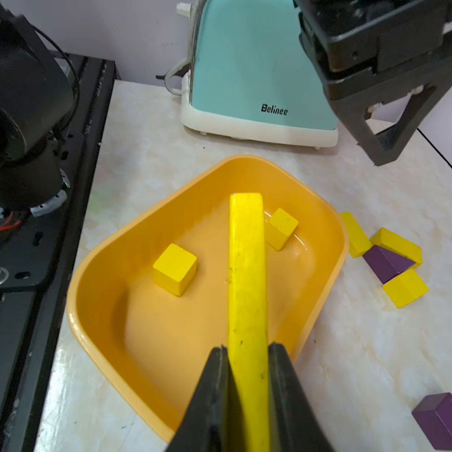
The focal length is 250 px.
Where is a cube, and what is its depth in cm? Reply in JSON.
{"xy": [176, 264], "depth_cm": 23.3}
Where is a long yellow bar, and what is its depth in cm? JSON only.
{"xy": [247, 253], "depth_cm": 10.0}
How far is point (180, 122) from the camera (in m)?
0.412
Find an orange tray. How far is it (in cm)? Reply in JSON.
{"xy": [149, 335], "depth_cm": 22.2}
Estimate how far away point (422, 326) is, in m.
0.305
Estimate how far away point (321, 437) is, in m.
0.061
